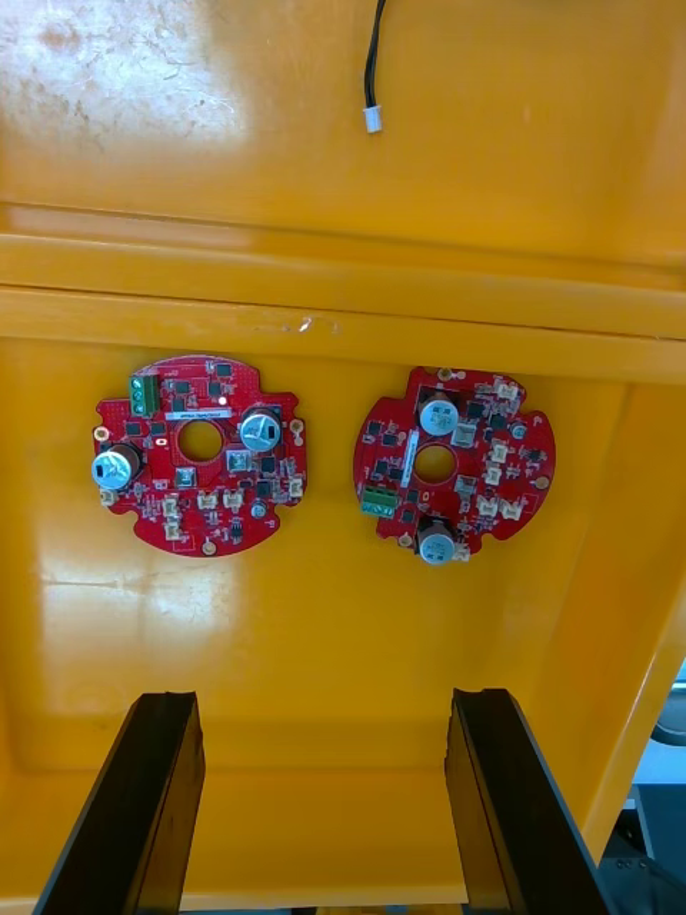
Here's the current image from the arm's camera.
To grasp the boards, the gripper must open about 0.09 m.
